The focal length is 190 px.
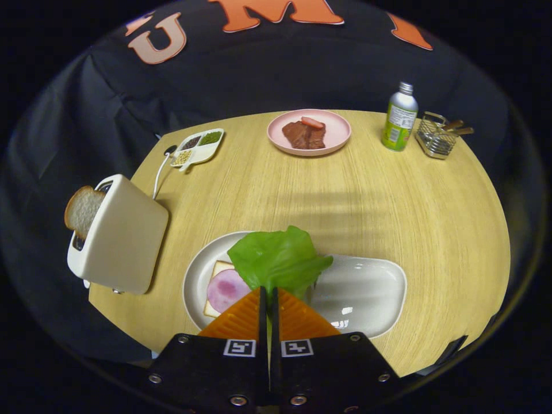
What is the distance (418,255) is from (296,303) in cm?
23.5

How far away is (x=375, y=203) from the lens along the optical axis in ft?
0.953

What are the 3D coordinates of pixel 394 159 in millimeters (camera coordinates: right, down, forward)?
(253, -119, 336)

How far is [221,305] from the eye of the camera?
21.2cm

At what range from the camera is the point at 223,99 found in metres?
0.605

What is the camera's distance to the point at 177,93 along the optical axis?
0.589 meters

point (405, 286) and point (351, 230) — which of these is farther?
point (351, 230)

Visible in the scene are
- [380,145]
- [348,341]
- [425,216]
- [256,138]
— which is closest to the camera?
[348,341]

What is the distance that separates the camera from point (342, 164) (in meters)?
0.355

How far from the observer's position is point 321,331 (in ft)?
0.253

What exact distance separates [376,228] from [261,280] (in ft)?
0.697

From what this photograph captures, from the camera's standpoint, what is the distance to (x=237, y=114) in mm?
673

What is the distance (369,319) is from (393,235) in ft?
0.489

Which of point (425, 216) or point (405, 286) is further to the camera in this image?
point (425, 216)

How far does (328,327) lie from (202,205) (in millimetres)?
352

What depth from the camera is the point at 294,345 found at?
6.1 centimetres

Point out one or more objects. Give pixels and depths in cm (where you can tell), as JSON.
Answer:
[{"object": "leafy greens", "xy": [278, 257]}, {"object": "round plate", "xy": [193, 276], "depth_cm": 26.2}]

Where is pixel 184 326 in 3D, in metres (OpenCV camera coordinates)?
(-0.155, 0.233, 0.232)
